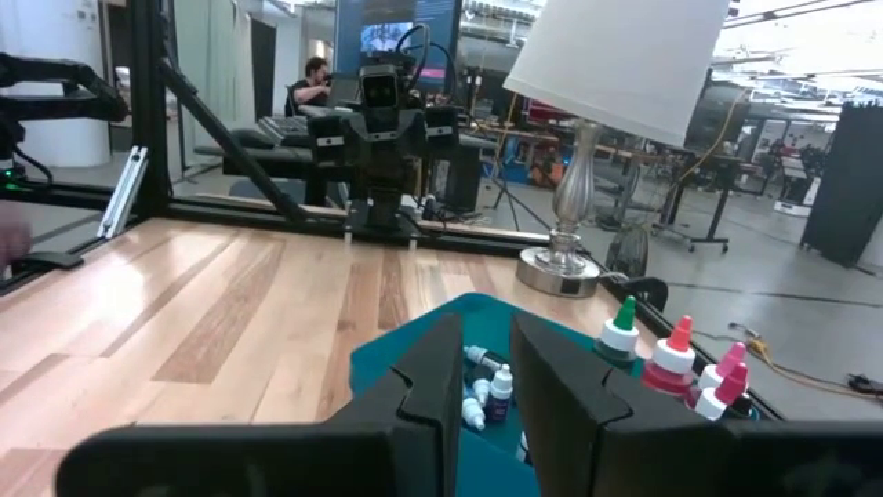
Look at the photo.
> For the gripper to line up with the tiny bottle located at column 617, row 340, what vertical move in the gripper's frame is needed, in centimetres? A rough figure will do. Spell it out.
thirteen centimetres down
> What lateral offset separates the tiny bottle located at column 617, row 340 from the gripper's fingertips, in centimetres? A rough figure will do. Spell it out.
twelve centimetres right
> what's the forward distance to the tiny bottle located at column 617, row 340 from the fingertips along the tool axis
(Unit: centimetres) A rough figure will do. Spell it out.
twenty centimetres
